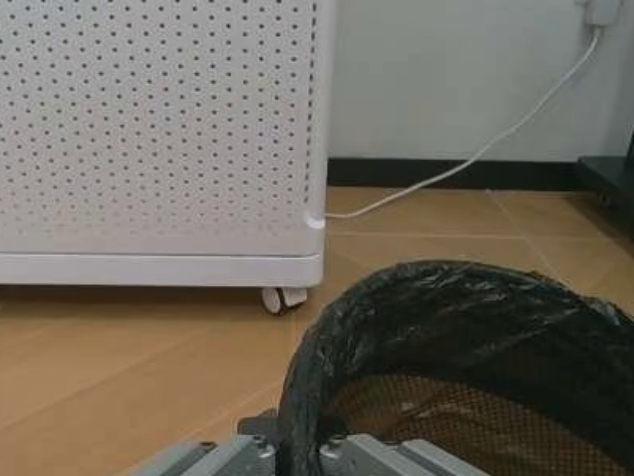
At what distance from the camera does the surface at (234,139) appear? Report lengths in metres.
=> approx. 0.686 metres
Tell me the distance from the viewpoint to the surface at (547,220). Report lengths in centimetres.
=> approx. 116.4 centimetres
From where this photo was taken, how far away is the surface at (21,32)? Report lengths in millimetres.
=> approx. 628 millimetres
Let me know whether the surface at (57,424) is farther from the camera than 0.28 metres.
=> yep
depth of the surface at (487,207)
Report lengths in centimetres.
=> approx. 120.3 centimetres
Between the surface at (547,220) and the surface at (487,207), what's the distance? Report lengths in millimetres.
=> approx. 106 millimetres
